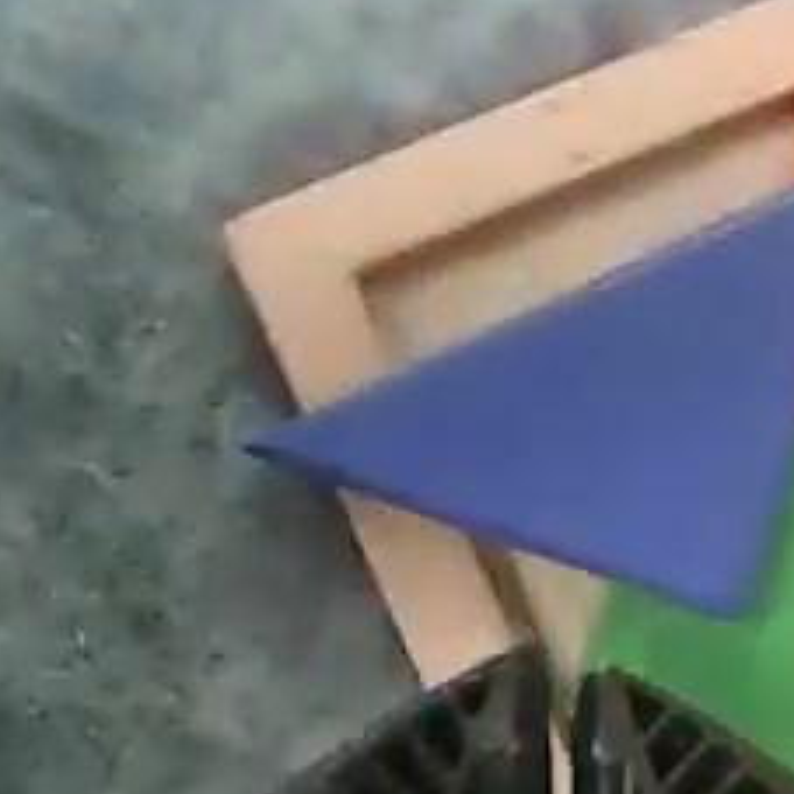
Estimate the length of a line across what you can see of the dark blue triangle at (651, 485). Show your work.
Real span ~ 3.4 cm
Edges: (562, 294), (711, 615)
Span in the image = sqrt((711 - 562)**2 + (615 - 294)**2) = 354 px
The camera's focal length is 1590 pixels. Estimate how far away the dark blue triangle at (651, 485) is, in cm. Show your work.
Distance = focal length * real span / span in the image = 1590 * 3.4 / 354 = 15.3 cm
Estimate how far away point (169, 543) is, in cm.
16.1
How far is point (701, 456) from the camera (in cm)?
15.1
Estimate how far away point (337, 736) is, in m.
0.163
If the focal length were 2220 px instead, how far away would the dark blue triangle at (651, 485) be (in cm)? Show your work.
Distance = focal length * real span / span in the image = 2220 * 3.4 / 354 = 21.3 cm
